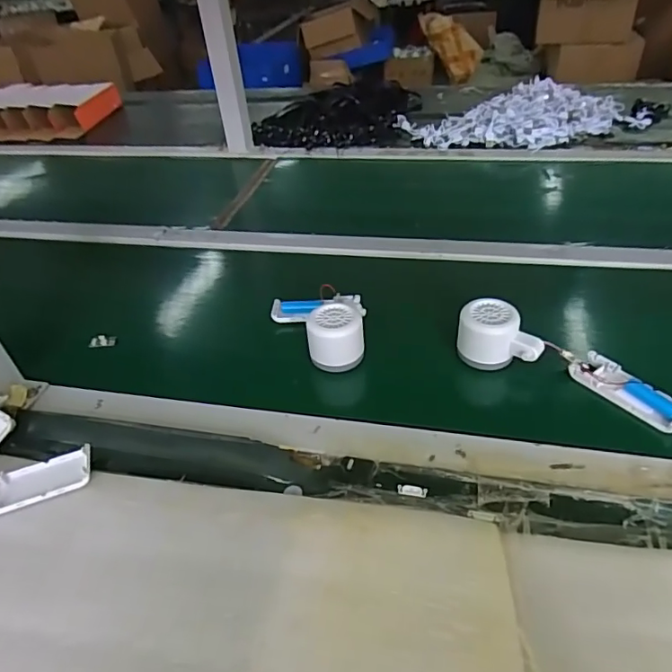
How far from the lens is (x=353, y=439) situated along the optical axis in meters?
0.468

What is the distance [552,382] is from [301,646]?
33.8 centimetres

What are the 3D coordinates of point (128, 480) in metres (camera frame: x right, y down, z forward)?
(-0.179, 0.125, 0.450)

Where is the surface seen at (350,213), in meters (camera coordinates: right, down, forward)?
(0.028, -0.232, 0.981)

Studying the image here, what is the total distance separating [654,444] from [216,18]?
920mm

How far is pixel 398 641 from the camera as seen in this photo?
0.332 metres

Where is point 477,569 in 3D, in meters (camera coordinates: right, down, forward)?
(0.099, 0.163, 0.364)

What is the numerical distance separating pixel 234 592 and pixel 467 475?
0.670 feet

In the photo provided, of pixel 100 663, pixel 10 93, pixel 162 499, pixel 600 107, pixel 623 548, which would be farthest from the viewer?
pixel 10 93

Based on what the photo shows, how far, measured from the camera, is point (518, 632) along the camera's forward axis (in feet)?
1.098

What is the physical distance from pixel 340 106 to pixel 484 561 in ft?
3.367

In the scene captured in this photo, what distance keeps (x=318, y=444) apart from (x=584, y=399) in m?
0.261

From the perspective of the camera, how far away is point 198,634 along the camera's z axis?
345 mm

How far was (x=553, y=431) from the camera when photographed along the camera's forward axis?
1.730 feet

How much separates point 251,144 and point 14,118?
26.84 inches

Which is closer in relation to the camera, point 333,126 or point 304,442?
point 304,442

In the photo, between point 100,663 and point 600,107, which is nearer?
point 100,663

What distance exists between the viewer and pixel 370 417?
0.642 metres

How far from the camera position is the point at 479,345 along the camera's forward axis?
0.524 m

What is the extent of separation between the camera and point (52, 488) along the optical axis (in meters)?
0.441

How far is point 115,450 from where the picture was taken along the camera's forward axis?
1.598 ft

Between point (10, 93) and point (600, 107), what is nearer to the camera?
point (600, 107)

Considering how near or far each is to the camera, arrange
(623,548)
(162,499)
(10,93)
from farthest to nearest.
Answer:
1. (10,93)
2. (162,499)
3. (623,548)
